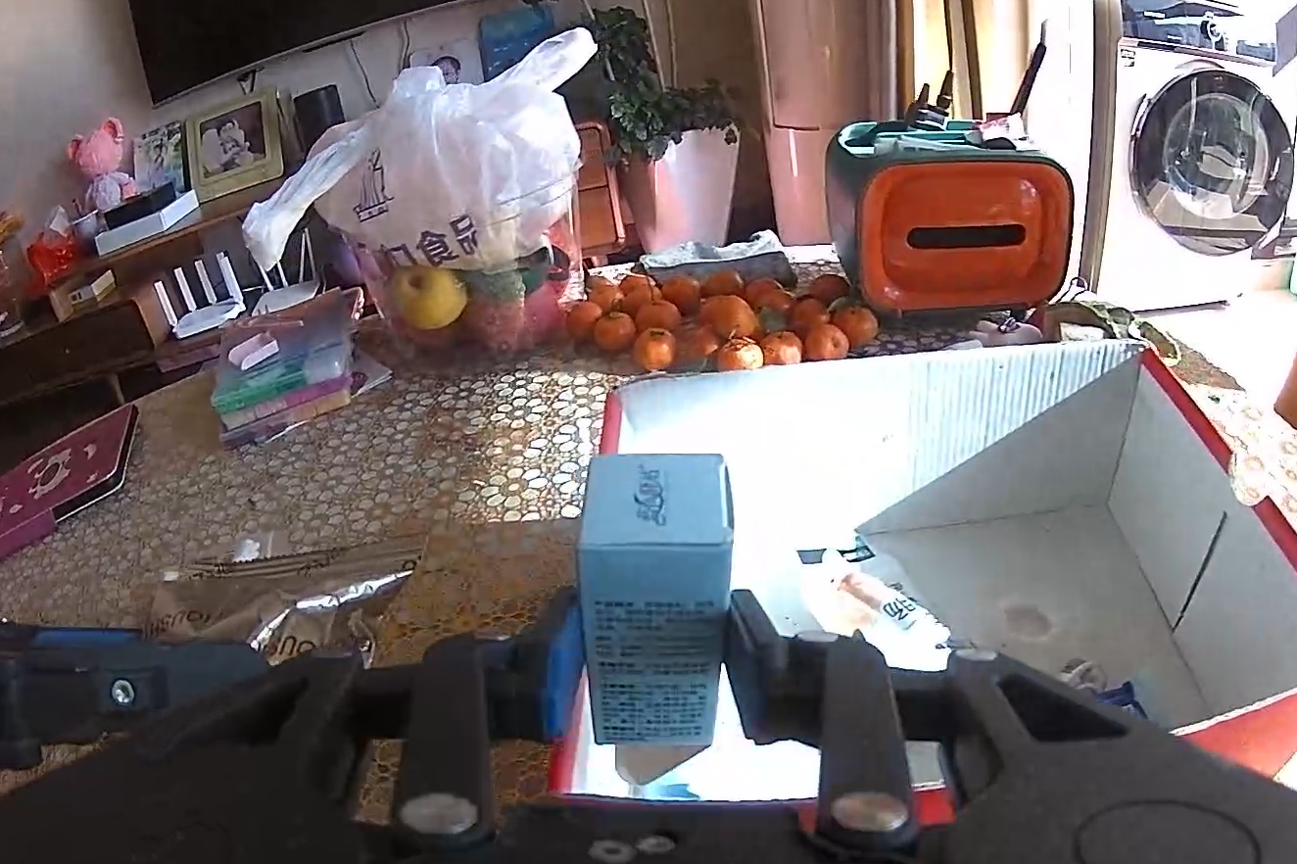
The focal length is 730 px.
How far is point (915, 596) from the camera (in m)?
0.34
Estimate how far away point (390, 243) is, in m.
0.53
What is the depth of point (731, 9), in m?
1.57
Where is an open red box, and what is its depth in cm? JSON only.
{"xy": [1263, 617], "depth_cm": 21.2}
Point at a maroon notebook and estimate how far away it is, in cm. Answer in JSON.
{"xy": [47, 488], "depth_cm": 53.0}
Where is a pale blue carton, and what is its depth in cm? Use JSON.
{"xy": [657, 547], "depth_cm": 12.3}
